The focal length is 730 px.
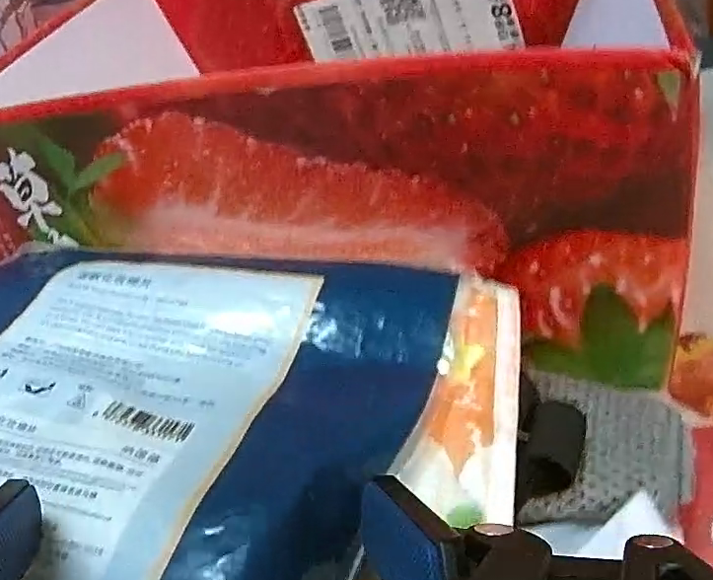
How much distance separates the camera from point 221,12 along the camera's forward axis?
0.45 metres

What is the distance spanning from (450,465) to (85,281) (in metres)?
0.12

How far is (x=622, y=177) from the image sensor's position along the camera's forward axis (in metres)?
0.21

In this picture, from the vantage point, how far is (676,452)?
204 millimetres

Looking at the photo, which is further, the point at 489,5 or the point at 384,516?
the point at 489,5

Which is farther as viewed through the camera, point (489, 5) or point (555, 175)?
point (489, 5)

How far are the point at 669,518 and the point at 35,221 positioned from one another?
265 millimetres

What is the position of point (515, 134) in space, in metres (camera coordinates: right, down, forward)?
(0.047, -0.045, 0.210)

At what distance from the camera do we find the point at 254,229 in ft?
0.86

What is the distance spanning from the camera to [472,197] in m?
0.23

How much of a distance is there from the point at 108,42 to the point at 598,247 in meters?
0.32

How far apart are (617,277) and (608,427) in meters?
0.05

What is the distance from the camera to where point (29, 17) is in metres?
0.74

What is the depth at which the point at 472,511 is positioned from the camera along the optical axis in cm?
17.4

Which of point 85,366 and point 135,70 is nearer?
point 85,366

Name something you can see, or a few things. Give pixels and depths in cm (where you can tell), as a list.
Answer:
- red strawberry box (334, 166): 23.5 cm
- white label (157, 412)

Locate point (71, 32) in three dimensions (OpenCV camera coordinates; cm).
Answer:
(-15.7, -15.1, 38.4)

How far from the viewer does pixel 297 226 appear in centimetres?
25.6
